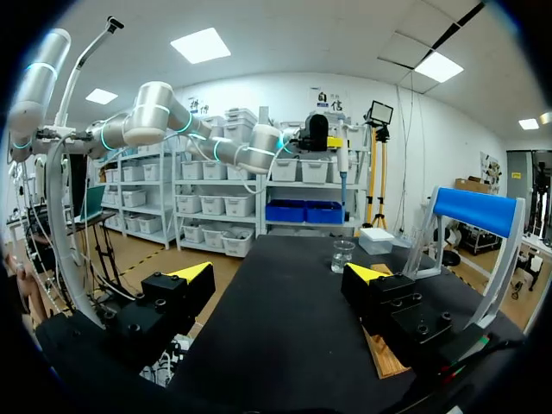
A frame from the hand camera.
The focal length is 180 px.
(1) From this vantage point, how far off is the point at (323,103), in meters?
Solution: 2.253
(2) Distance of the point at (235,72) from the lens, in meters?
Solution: 2.249
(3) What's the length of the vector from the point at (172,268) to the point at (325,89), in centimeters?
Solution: 307.3
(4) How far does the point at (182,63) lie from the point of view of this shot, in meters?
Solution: 1.747
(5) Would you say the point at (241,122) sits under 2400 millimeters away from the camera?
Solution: Yes
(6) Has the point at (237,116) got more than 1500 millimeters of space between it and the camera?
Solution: Yes
